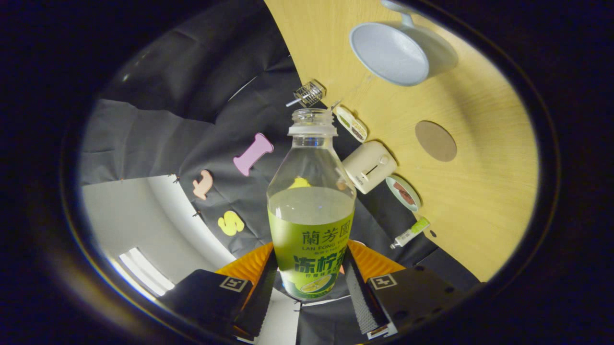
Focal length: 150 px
the surface at (382, 203) distance to camera: 0.749 m
the surface at (278, 101) depth value: 0.787 m
range the surface at (311, 69) to the surface at (278, 101): 0.360 m
the surface at (311, 69) or the surface at (270, 82) in front: the surface at (311, 69)
